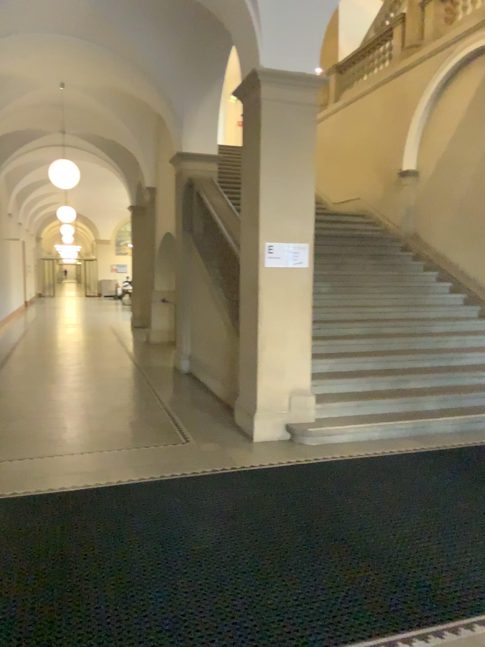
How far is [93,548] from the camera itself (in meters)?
2.97

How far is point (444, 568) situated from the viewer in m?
2.83

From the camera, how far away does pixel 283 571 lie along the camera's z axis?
9.12 feet

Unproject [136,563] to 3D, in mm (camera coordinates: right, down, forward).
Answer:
(-558, 1311, 2830)

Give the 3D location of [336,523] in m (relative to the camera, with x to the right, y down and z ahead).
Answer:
(0.59, 1.28, 3.31)

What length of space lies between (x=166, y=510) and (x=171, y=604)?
96 centimetres

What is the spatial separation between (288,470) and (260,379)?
957mm

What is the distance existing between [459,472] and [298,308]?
191 centimetres

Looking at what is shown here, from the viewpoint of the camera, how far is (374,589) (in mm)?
2645

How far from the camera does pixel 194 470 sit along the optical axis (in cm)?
416

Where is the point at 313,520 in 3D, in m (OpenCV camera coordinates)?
(0.45, 1.28, 3.34)

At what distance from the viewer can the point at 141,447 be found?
15.0 ft

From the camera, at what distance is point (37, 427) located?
485cm

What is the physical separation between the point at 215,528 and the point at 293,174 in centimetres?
306

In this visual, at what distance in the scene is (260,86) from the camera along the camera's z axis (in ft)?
15.2

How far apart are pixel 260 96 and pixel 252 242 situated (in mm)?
1272

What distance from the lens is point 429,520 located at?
3365 mm
